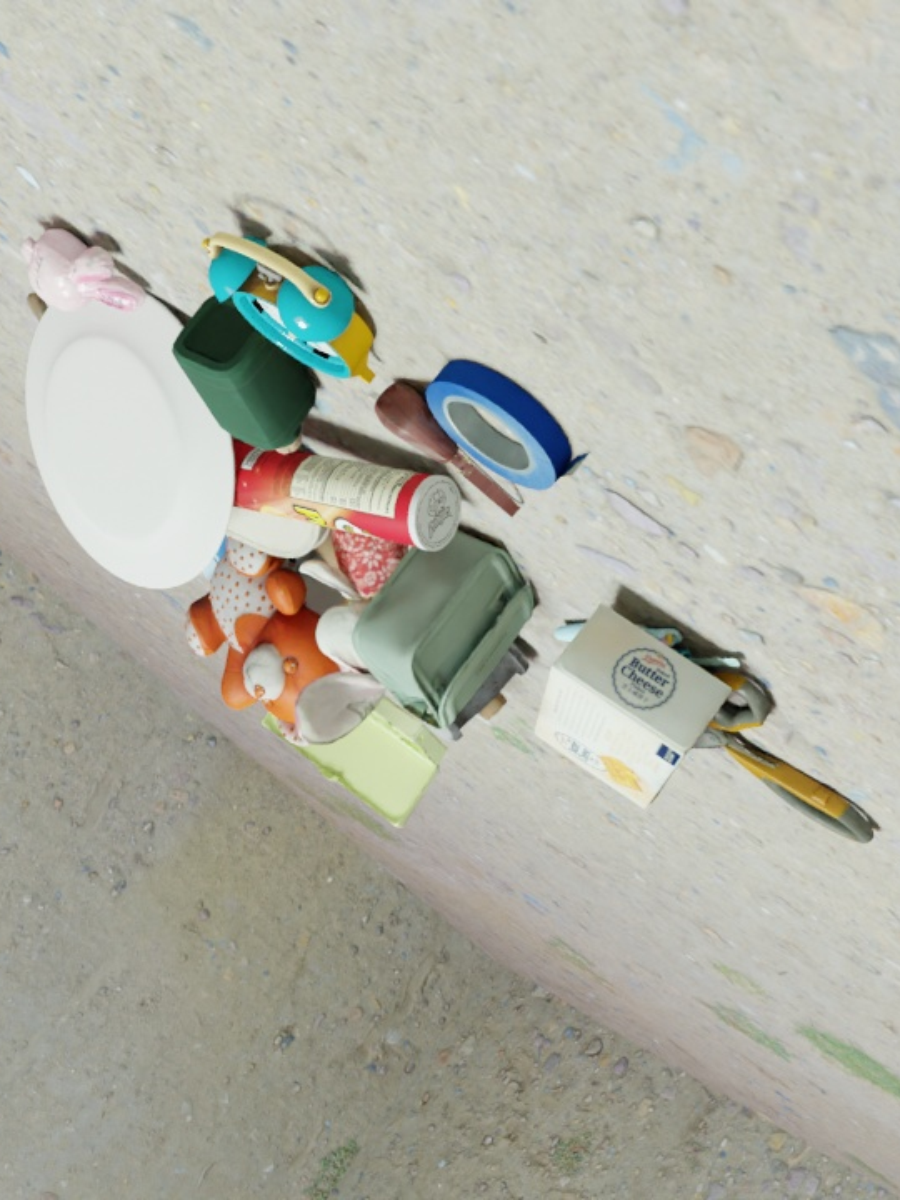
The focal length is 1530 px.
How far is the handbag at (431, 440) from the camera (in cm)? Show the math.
Edge pixels: (397, 379), (512, 516)
Physical size across the line of sight ≈ 11.2 cm
Size in the image = √((512 - 397)² + (516 - 379)²) = 179 px
Distance = focal length × physical size / size in the image = 1530 × 11.2 / 179 = 95.7 cm
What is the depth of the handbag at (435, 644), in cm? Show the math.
Edge pixels: (510, 554), (393, 695)
Physical size across the line of sight ≈ 13.3 cm
Size in the image = √((510 - 393)² + (695 - 554)²) = 183 px
Distance = focal length × physical size / size in the image = 1530 × 13.3 / 183 = 111.2 cm
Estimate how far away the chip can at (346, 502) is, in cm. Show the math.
Edge pixels: (235, 477), (459, 517)
Physical size across the line of sight ≈ 16.3 cm
Size in the image = √((459 - 235)² + (517 - 477)²) = 228 px
Distance = focal length × physical size / size in the image = 1530 × 16.3 / 228 = 109.4 cm
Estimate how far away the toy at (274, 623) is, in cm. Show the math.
Edge pixels: (196, 599), (337, 673)
Physical size across the line of sight ≈ 13.6 cm
Size in the image = √((337 - 196)² + (673 - 599)²) = 159 px
Distance = focal length × physical size / size in the image = 1530 × 13.6 / 159 = 130.9 cm
